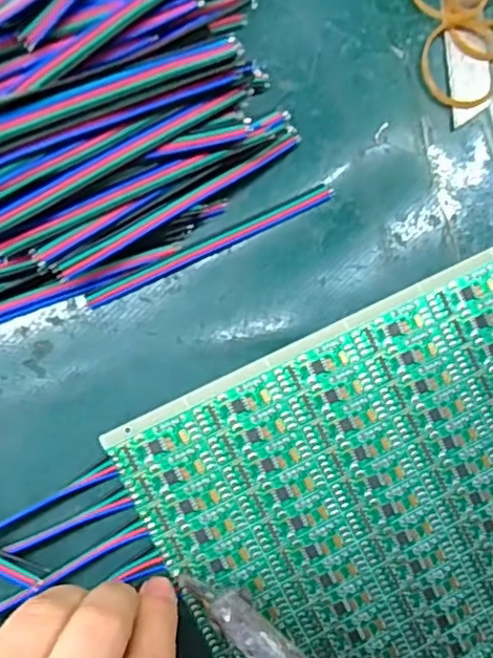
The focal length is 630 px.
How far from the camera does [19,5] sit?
20.7cm

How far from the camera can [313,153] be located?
245 mm

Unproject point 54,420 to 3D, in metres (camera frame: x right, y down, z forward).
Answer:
(-0.067, 0.033, 0.234)

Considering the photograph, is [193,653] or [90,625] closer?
[90,625]

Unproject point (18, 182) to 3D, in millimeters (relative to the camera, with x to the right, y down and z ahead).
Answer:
(-68, -43, 214)

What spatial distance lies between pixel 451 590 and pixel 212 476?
0.333 ft

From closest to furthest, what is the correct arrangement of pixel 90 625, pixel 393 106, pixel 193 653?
pixel 90 625 < pixel 193 653 < pixel 393 106

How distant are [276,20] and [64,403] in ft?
0.53

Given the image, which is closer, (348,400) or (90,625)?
(90,625)

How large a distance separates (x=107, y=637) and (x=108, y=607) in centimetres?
1.3

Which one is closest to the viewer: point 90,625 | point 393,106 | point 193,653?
point 90,625

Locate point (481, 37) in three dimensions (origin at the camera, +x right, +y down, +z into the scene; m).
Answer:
(0.092, -0.112, 0.252)

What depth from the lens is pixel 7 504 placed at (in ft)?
0.75

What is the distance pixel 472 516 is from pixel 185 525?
10.9 cm

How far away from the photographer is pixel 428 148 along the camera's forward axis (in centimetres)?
24.6

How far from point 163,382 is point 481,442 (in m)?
0.12

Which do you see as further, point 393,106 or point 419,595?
point 393,106

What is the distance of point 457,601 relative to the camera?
0.23 m

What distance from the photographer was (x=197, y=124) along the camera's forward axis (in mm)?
223

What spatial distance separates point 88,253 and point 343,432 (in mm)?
109

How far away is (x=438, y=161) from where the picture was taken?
246mm

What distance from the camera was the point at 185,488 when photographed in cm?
22.9

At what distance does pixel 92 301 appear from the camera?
0.776ft
